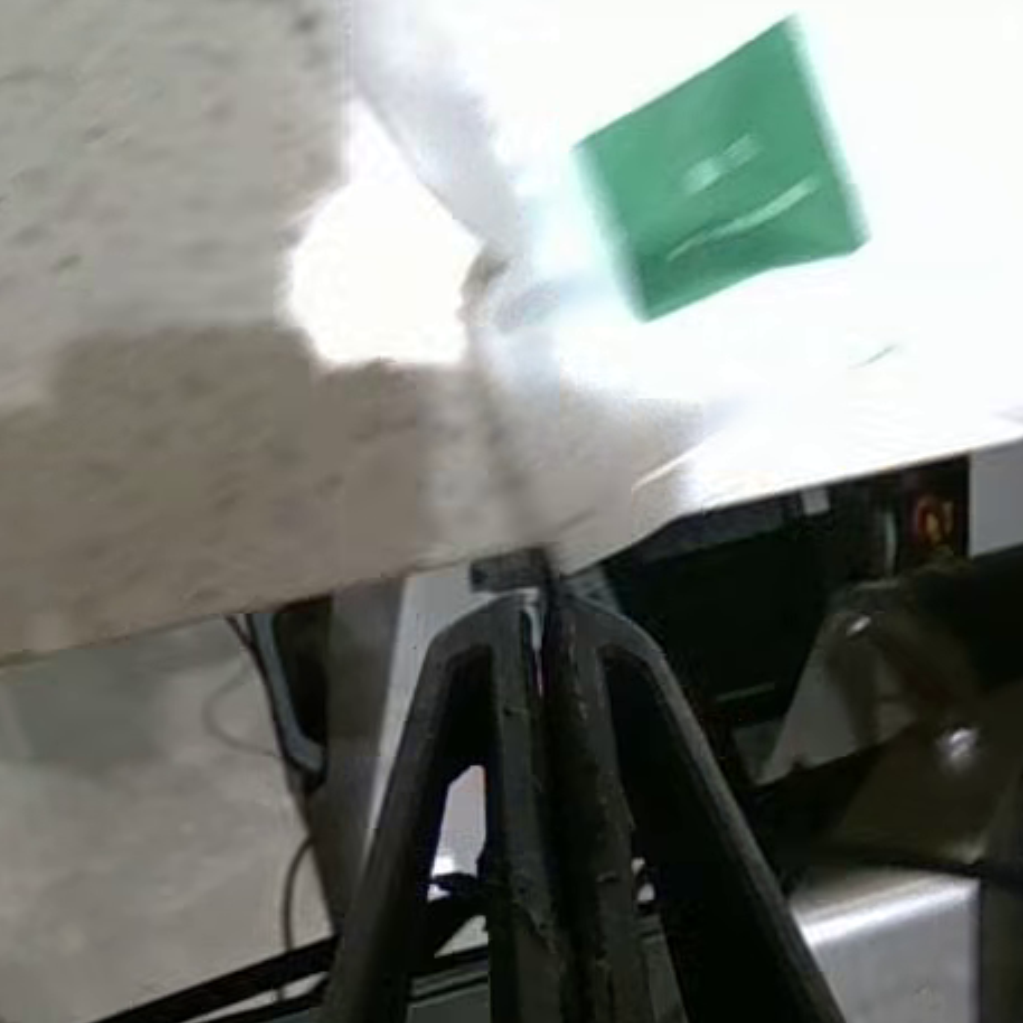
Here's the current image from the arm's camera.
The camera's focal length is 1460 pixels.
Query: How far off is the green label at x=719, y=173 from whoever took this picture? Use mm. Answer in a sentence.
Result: The green label at x=719, y=173 sits 174 mm from the camera.
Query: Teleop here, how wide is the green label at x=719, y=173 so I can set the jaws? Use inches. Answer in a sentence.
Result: The width of the green label at x=719, y=173 is 1.2 in.
